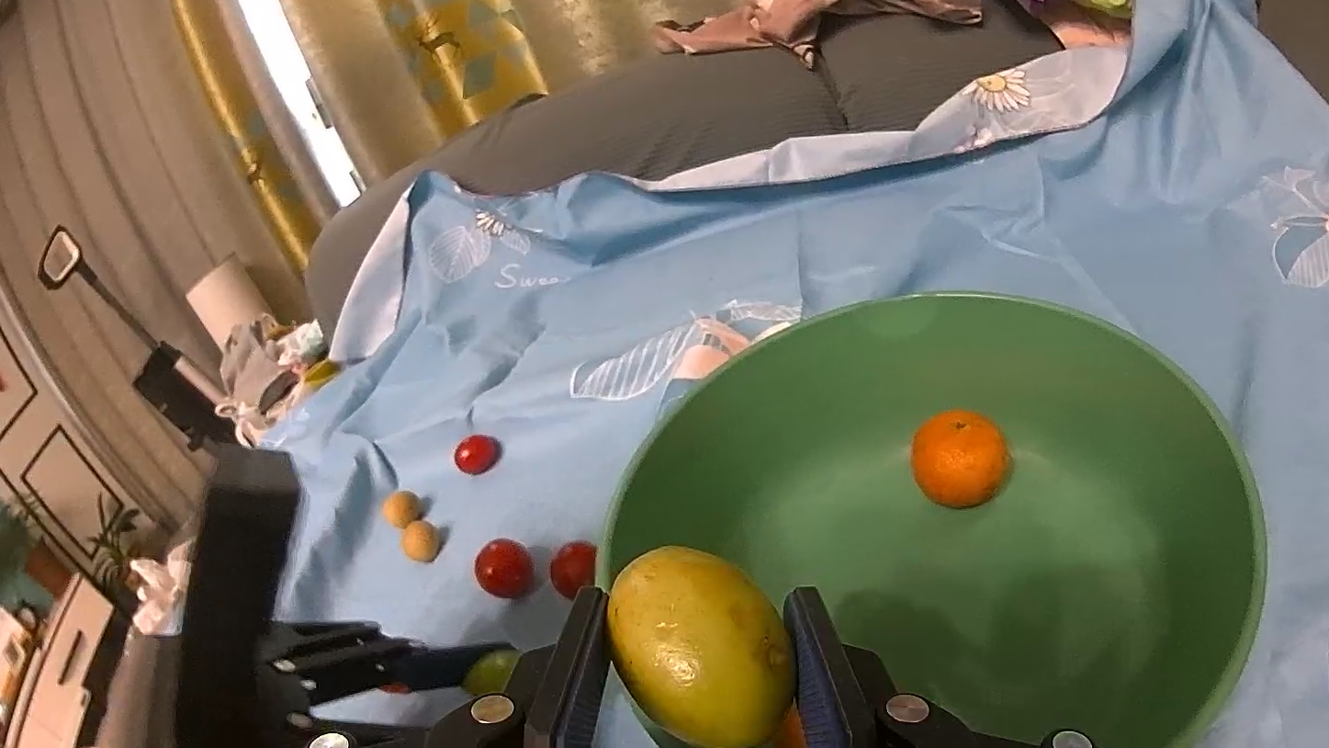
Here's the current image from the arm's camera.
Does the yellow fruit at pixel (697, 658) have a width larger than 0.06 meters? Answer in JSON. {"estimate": false}
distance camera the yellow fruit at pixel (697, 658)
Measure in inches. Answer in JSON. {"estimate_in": 3.7}
